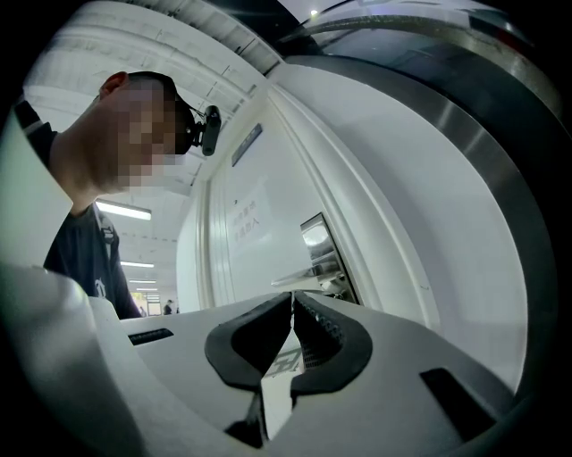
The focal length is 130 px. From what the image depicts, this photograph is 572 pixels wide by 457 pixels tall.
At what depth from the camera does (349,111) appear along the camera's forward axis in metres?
0.278

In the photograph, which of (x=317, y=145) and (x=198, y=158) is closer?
(x=317, y=145)

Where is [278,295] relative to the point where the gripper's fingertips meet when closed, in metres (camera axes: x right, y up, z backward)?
(-0.001, 0.003, 0.016)

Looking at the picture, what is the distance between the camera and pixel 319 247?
304 millimetres

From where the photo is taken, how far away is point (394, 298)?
0.166 meters

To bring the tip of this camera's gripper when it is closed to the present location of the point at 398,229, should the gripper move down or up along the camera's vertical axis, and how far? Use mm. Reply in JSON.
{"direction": "up", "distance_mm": 48}

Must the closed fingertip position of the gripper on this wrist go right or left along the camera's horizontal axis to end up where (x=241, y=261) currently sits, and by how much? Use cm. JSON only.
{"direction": "left", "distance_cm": 18.2}

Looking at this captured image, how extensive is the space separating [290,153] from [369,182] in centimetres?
31.0

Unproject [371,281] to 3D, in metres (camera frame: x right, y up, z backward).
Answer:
(0.141, -0.094, -0.201)

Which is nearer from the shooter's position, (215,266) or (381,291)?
(381,291)

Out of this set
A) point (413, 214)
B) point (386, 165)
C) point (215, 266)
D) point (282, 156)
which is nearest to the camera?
point (413, 214)

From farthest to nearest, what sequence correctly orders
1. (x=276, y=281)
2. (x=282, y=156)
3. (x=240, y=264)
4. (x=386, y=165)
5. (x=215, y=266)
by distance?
(x=215, y=266), (x=240, y=264), (x=282, y=156), (x=276, y=281), (x=386, y=165)

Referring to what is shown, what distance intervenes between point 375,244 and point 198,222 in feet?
3.390

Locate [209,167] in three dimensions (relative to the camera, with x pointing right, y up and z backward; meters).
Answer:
(-0.683, 0.512, -1.010)

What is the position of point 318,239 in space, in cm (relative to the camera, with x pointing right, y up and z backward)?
(6.9, -3.0, -31.0)

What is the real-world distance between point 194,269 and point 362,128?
121.1 cm

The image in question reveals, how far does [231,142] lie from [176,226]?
7.144ft

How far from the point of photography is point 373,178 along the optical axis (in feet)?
0.746

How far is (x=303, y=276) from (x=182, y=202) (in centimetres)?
215.9

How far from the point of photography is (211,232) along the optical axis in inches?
31.06

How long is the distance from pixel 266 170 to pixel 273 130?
21.8cm

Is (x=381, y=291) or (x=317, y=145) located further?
(x=317, y=145)

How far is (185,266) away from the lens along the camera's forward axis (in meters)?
1.081

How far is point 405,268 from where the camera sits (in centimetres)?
15.9

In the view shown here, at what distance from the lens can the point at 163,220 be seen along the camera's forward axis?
1.831 m

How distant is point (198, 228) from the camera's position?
0.847 meters

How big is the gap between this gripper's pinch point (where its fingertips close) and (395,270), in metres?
0.182
